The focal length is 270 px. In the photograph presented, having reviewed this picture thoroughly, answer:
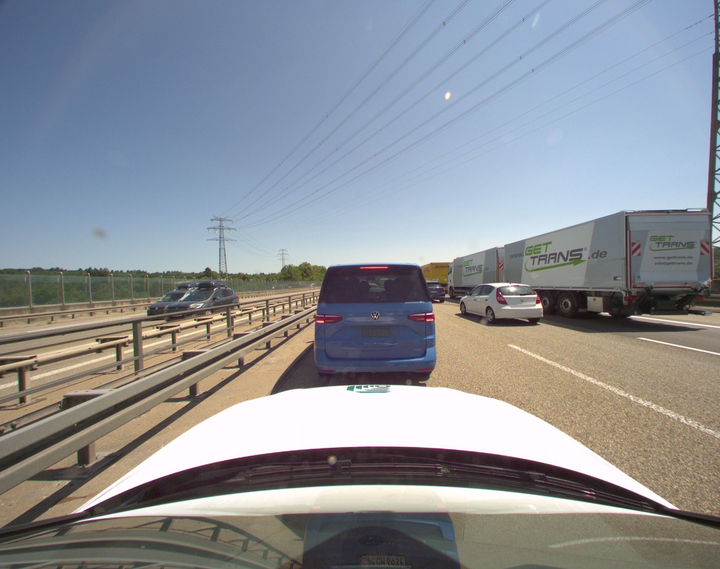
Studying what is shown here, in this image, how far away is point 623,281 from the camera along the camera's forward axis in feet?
26.9

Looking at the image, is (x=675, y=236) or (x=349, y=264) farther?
(x=675, y=236)

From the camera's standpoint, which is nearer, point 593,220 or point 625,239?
point 625,239

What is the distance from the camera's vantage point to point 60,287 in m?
21.0

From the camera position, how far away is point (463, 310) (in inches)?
497

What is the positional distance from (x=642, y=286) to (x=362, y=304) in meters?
9.59

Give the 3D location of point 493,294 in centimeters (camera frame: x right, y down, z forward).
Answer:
(468, 42, 980)

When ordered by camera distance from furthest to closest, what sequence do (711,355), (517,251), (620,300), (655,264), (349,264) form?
1. (517,251)
2. (620,300)
3. (655,264)
4. (711,355)
5. (349,264)

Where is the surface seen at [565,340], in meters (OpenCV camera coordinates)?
(5.05, 1.44, 6.80)

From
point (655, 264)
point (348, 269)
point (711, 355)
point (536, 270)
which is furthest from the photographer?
point (536, 270)

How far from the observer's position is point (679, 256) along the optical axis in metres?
8.26

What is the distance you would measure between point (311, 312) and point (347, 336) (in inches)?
218

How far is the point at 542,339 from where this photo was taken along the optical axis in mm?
6937

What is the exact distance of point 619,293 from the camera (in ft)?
30.7

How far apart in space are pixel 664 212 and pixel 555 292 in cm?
444

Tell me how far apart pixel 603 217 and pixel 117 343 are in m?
13.5

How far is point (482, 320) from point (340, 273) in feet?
27.9

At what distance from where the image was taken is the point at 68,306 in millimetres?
21180

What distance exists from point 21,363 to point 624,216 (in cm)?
1361

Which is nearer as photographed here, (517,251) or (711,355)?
(711,355)

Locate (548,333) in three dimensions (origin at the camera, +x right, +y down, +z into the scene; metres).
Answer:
(5.27, 1.43, 7.76)

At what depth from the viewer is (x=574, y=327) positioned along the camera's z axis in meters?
8.57

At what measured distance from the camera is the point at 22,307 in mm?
18416
